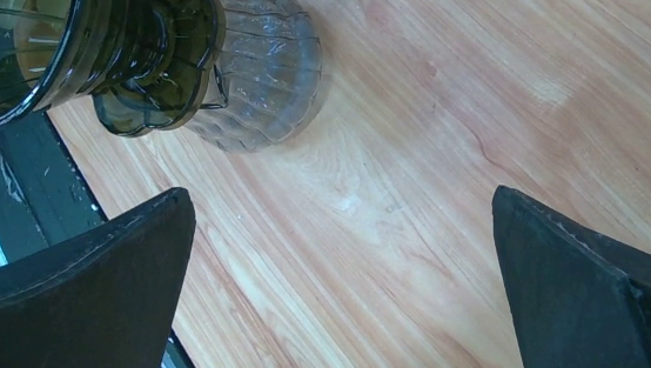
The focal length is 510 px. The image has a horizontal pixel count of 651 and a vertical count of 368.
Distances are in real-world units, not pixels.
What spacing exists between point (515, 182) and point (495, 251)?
180 mm

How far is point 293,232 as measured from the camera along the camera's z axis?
330mm

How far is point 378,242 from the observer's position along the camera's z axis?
0.301 m

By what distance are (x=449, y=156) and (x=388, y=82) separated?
0.191 ft

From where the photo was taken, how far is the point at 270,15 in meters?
0.280

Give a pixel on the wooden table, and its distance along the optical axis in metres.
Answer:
[615, 40], 0.239 metres

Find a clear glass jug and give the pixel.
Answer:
(262,81)

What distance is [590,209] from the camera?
246mm

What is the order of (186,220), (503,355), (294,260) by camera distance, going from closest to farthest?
(503,355)
(186,220)
(294,260)

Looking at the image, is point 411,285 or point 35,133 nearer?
point 411,285

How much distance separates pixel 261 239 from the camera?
1.123 ft

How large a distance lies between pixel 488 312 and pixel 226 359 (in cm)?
28.7

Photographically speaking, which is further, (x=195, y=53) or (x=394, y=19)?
(x=394, y=19)

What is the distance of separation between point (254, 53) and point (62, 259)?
19.4 cm

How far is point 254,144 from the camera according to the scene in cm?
31.4

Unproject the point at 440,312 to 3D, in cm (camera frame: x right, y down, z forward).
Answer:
(6.4, 7.0, 28.3)

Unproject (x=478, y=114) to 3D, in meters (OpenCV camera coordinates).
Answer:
(0.084, -0.038, 0.272)

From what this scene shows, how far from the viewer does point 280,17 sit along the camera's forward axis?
286 mm

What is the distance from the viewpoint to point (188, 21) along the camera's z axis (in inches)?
9.23
